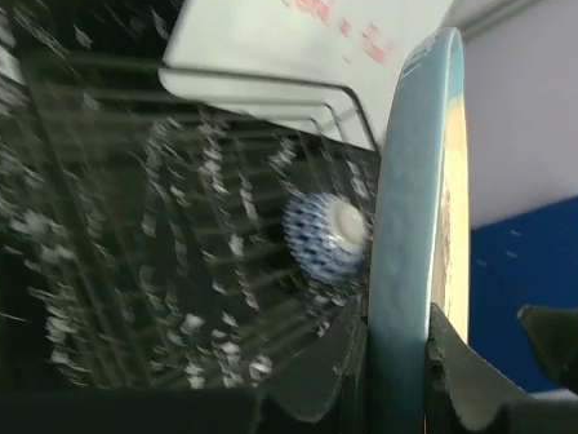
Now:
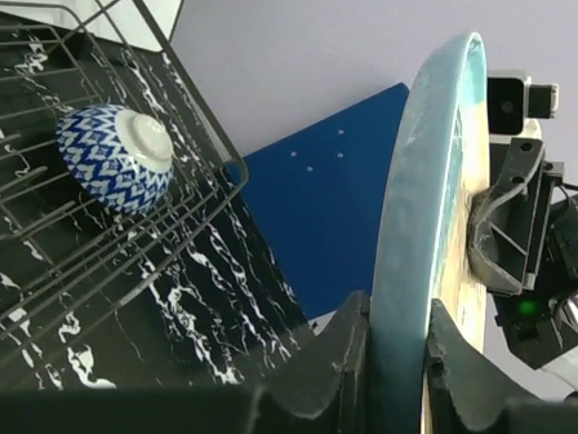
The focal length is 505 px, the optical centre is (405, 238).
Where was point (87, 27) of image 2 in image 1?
[322, 132]
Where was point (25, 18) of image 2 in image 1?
[282, 126]
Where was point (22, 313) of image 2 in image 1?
[234, 348]
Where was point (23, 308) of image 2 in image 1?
[236, 344]
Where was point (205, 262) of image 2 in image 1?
hidden
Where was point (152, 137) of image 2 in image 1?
[350, 223]
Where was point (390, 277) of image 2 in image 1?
moved
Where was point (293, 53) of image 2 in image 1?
[482, 157]
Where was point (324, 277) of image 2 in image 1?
hidden
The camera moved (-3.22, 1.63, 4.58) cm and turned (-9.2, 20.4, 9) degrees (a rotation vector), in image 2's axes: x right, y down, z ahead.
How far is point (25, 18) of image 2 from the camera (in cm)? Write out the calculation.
Match in image 1: (282, 126)
Lens distortion: too large to triangulate
Depth ≈ 49.0 cm
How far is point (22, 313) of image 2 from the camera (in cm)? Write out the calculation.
Match in image 1: (234, 348)
Lens distortion: too large to triangulate
Depth ≈ 38.2 cm
